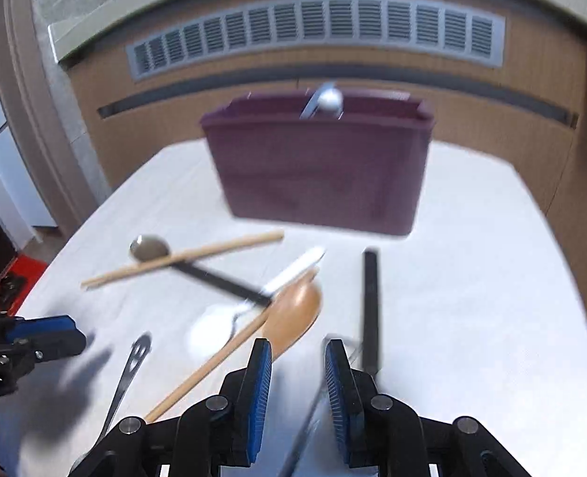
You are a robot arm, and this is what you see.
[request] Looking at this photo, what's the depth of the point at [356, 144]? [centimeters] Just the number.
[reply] 19
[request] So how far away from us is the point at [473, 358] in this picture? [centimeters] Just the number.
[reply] 15
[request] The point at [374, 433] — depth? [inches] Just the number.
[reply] 3
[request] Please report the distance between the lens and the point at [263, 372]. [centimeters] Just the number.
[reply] 9
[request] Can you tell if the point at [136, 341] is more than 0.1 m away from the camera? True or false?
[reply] true
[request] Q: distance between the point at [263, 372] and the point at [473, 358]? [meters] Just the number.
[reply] 0.14
